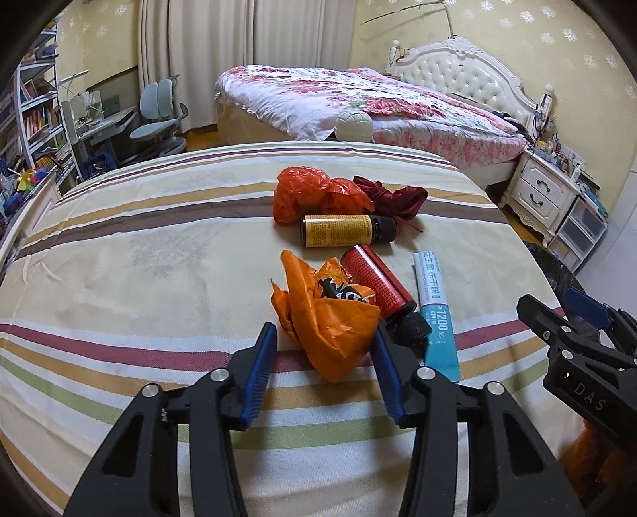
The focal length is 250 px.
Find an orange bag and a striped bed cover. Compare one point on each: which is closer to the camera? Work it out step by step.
Orange bag: pixel (335, 331), depth ≈ 10.1 cm
Striped bed cover: pixel (142, 278), depth ≈ 15.0 cm
Compare the depths: 10.1 < 15.0
Answer: orange bag
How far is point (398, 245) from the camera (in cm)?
18.8
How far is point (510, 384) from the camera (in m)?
0.111
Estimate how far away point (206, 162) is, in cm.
28.3
